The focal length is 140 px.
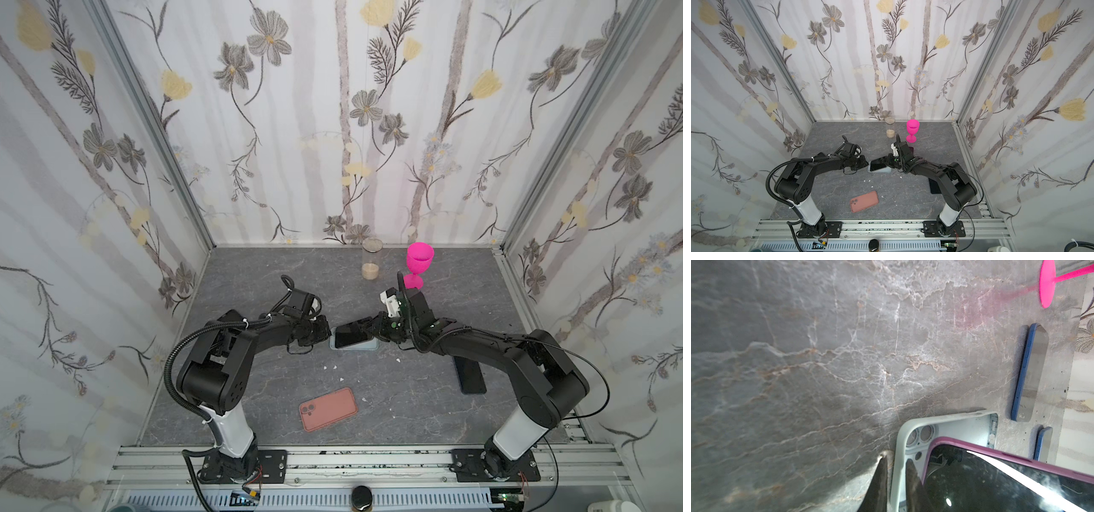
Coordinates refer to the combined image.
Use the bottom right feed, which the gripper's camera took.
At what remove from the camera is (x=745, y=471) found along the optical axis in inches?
2.59

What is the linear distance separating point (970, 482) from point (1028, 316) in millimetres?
249

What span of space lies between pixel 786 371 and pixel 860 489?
0.085 meters

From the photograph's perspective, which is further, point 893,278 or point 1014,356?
point 1014,356

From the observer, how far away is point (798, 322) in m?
0.070

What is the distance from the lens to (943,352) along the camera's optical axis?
0.414ft

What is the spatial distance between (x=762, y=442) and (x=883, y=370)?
0.239 feet

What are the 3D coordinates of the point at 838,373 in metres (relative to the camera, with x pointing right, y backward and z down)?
(-0.034, -0.082, -0.006)

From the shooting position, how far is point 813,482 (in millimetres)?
82

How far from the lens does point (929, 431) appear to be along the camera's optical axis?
0.411ft

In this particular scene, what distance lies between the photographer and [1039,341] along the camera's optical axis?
22.5 centimetres

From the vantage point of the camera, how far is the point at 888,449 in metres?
0.107

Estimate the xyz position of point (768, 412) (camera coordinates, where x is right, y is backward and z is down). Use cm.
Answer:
(-6.2, -6.8, 1.3)

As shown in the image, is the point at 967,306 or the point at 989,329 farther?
the point at 989,329

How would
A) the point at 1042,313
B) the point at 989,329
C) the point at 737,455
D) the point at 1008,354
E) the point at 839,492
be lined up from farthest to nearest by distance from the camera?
the point at 1042,313 > the point at 1008,354 > the point at 989,329 > the point at 839,492 > the point at 737,455

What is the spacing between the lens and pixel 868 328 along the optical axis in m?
0.088
